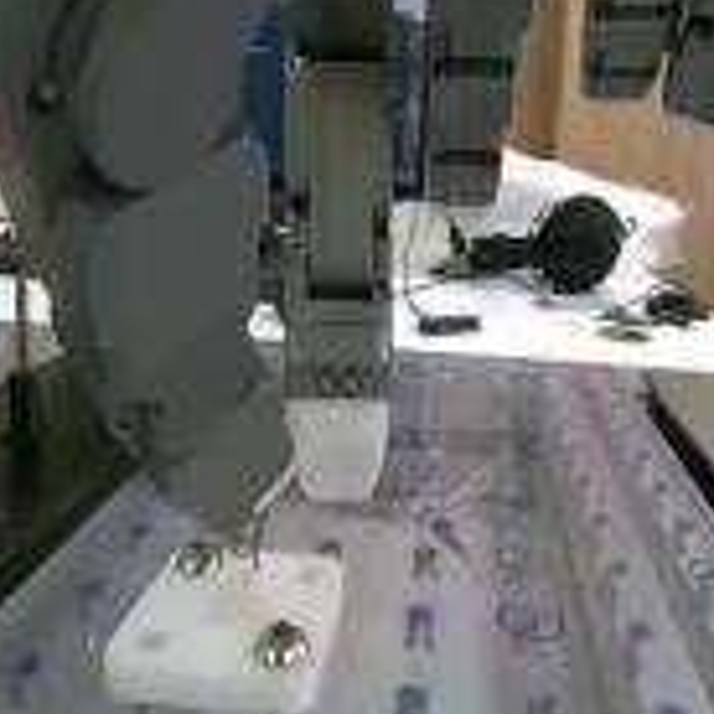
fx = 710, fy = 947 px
### What's the camera depth reading for pixel (566, 28)? Reply in plain English.
The distance from the camera to pixel (566, 28) is 2303 mm.

### If you stretched a string from pixel (530, 607) straight to pixel (49, 395), how long would it be? Reply in plain English.
In the real scene, pixel (530, 607) and pixel (49, 395) are separated by 183 mm, point to point.

### Depth check: is pixel (613, 364) in front of pixel (49, 395) from the camera's point of view?
nope

### Pixel (540, 530) and pixel (437, 411): which of them is farther from the lens? Reply in plain English.
Of pixel (540, 530) and pixel (437, 411), the more distant from the viewpoint is pixel (437, 411).

### Pixel (566, 23) is it farther from camera than pixel (530, 607)?
yep

### What distance separates pixel (613, 364) from pixel (566, 23)? Reply in plain English.
Straight-line distance, pixel (613, 364) to pixel (566, 23): 1942 mm.

